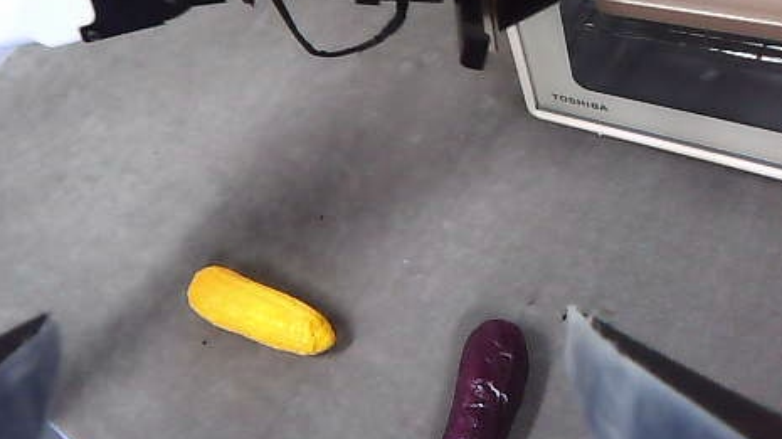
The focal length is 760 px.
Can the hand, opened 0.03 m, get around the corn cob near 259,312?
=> no
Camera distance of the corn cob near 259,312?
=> The camera sees the corn cob near 259,312 at a depth of 0.559 m.
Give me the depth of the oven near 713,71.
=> The distance between the lens and the oven near 713,71 is 0.450 m.
